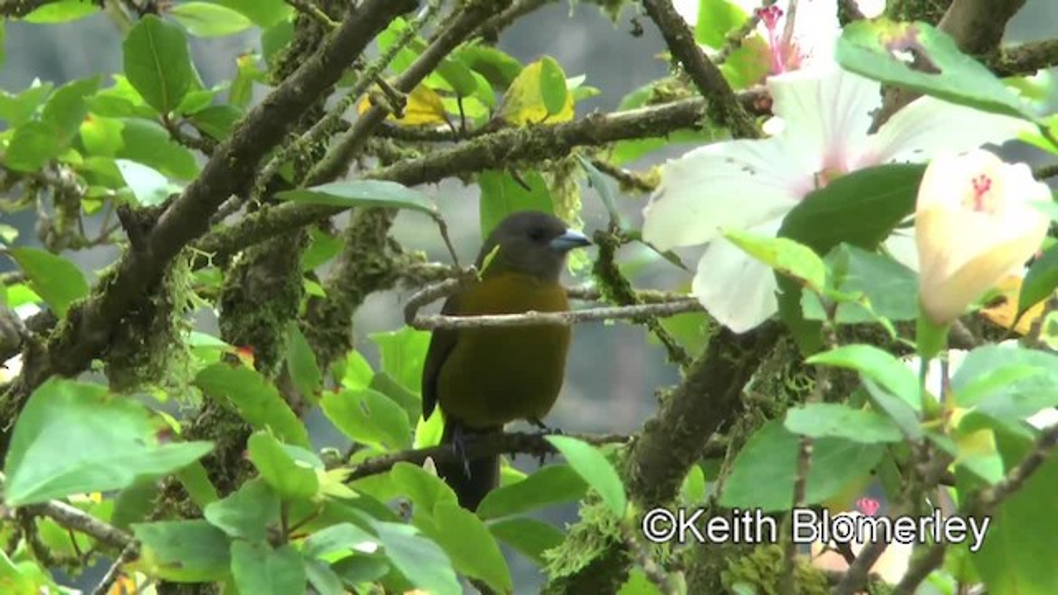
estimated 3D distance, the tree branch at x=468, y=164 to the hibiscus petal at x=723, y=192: 0.400 m.
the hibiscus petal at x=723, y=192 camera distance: 0.995 m.
